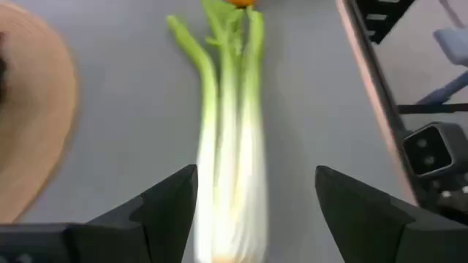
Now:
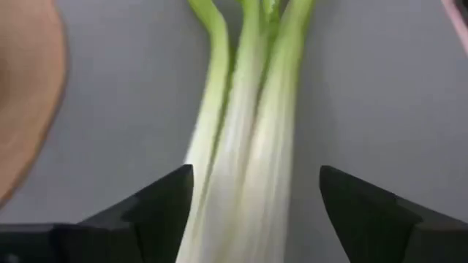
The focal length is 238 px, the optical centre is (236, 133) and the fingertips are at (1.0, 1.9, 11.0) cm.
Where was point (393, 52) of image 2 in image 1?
[317, 78]
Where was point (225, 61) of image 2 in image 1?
[214, 88]
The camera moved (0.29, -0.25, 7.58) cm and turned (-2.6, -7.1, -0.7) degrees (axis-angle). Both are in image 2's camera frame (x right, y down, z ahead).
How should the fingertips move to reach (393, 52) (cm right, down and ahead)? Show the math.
In image 1: (317, 78)
Lens distortion: small
With the camera's turn undone = (317, 78) rotated by (2.6, 7.1, 0.7) degrees = (354, 64)
Disparity in x = 354 - 393 = -39 px
Pixels from centre = 354 - 236 = 118 px
Depth = (focal length * move right - pixels from centre * move ahead) / disparity = (238 * 0.29 - 118 * 7.58) / (-39) = (69.02 - 894.44) / (-39) = -825.42 / (-39) = 21.2 cm
Right of the camera ~ 14.3 cm
Down from the camera ~ -7.3 cm
From the fingertips = (right, down, depth) - fingertips = (14.3, -7.3, 21.2) - (1.0, 1.9, 11.0) = (13.3, -9.2, 10.2) cm
Would the fingertips close on that exact spot? no
